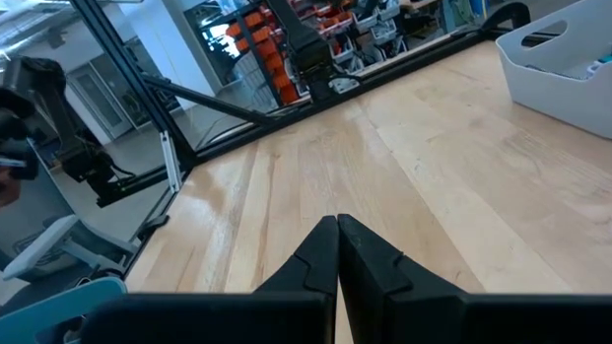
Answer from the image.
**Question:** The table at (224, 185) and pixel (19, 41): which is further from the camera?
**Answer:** Pixel (19, 41).

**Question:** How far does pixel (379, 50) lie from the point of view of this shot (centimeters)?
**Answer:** 227.4 cm.

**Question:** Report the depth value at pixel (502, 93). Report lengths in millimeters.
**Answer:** 458 mm.

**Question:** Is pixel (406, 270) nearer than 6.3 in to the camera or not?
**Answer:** Yes.

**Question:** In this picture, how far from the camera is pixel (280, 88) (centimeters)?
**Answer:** 287.6 cm.

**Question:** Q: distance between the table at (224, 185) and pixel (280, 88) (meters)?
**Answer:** 2.403 m.

